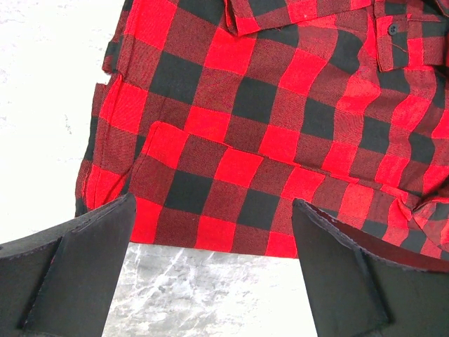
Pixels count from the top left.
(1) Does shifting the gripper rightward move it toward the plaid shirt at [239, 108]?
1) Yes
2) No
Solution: 1)
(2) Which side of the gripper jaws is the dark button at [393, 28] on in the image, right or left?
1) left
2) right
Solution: 2)
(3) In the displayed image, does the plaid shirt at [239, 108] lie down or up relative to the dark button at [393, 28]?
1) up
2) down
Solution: 2)
